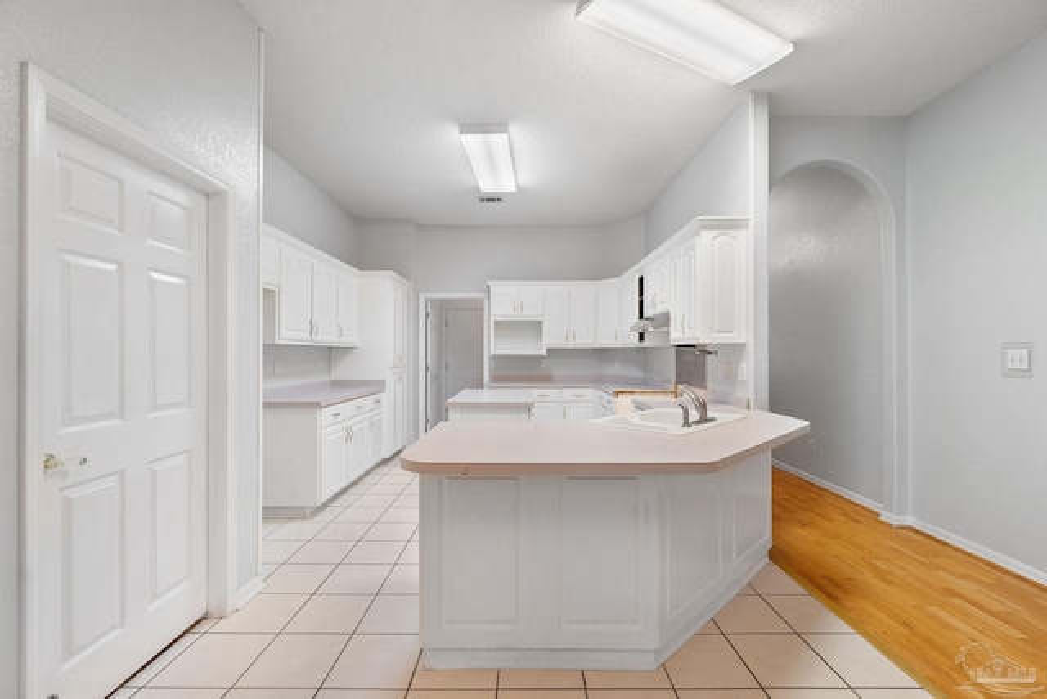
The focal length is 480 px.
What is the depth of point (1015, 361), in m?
2.645
